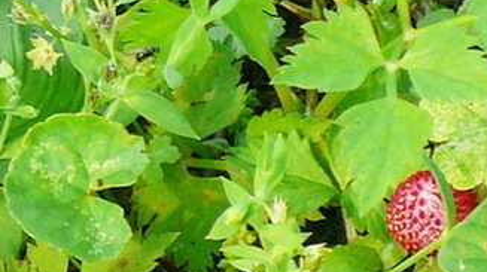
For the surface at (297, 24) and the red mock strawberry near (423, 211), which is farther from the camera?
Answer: The surface at (297, 24)
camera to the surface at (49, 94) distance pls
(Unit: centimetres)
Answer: About 25.5 cm
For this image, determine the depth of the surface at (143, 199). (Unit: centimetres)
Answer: About 25.5 cm
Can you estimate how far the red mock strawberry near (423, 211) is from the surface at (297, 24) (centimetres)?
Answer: About 6.0 cm
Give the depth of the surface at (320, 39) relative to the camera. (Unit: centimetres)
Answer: About 22.8 cm
